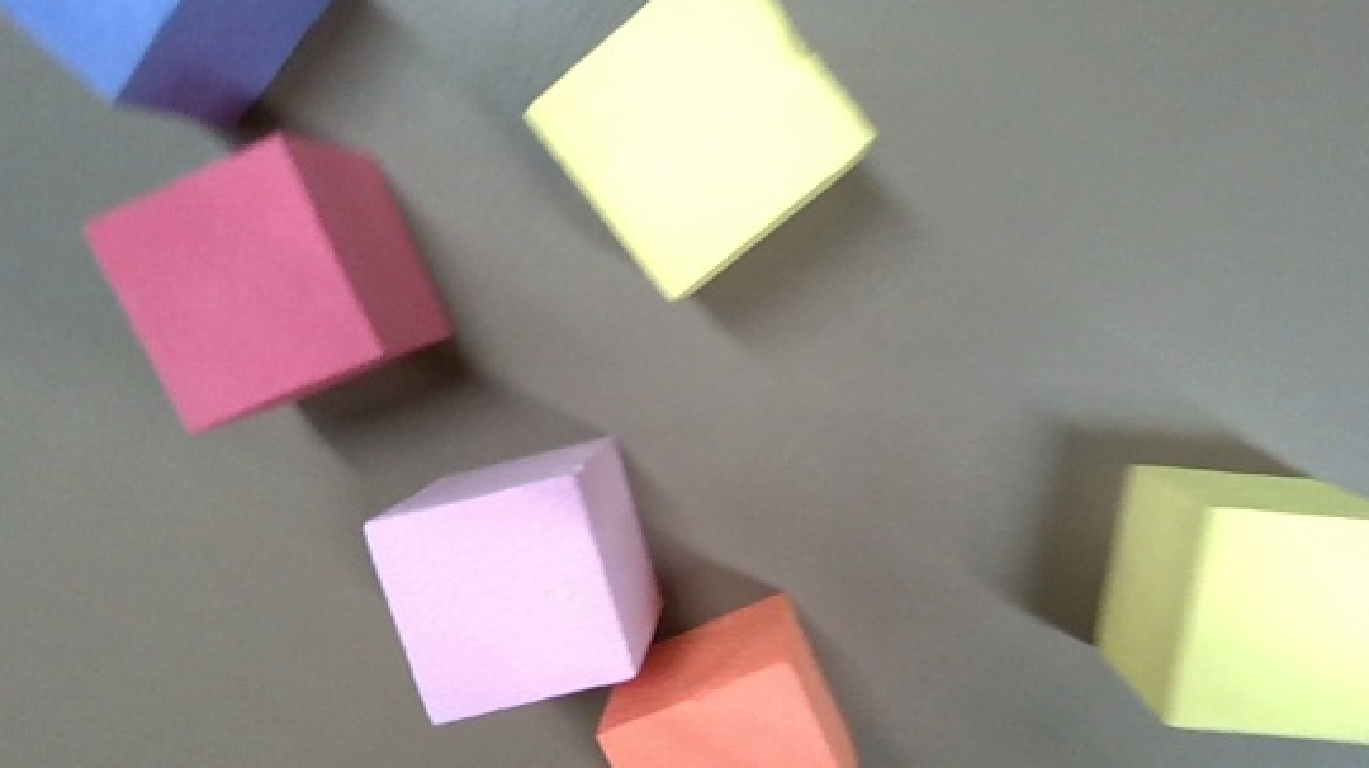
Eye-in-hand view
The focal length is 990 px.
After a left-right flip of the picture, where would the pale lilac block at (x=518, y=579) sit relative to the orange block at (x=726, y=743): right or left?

Right

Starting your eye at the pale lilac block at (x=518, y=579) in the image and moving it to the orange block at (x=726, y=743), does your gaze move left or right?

Right

